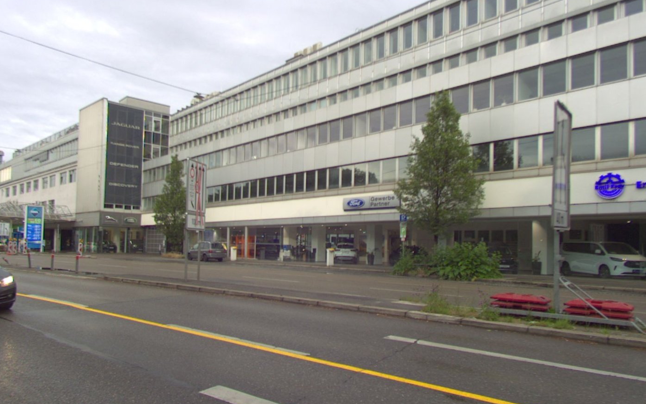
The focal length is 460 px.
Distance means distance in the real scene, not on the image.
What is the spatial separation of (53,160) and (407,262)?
6395cm

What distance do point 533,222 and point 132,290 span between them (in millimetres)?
23683

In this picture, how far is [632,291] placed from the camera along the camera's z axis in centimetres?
1843

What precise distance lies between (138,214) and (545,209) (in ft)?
161

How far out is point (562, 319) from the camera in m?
7.84

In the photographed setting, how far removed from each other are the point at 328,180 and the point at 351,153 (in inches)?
118

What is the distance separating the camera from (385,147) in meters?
31.5

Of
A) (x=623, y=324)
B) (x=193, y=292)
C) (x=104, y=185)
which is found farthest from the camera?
(x=104, y=185)

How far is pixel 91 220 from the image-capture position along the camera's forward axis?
5596cm

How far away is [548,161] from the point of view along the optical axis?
28.1 metres

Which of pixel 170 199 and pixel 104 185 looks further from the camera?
pixel 104 185

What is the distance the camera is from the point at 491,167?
1290 inches

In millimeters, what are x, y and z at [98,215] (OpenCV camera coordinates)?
(-27768, 1598, 54506)

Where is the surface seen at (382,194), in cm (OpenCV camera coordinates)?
(389, -43, 3140)

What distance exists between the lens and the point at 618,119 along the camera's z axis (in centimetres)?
2257

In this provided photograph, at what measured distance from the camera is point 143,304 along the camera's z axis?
9.83 meters

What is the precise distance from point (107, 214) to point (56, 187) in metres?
17.7

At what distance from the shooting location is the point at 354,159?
3327 centimetres

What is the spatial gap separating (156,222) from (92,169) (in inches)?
449

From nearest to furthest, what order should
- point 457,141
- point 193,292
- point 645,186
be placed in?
1. point 193,292
2. point 645,186
3. point 457,141

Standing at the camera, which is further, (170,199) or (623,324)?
(170,199)

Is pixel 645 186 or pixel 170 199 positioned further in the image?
pixel 170 199

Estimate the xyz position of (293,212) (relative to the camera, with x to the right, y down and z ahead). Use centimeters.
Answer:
(-245, 82, 3743)
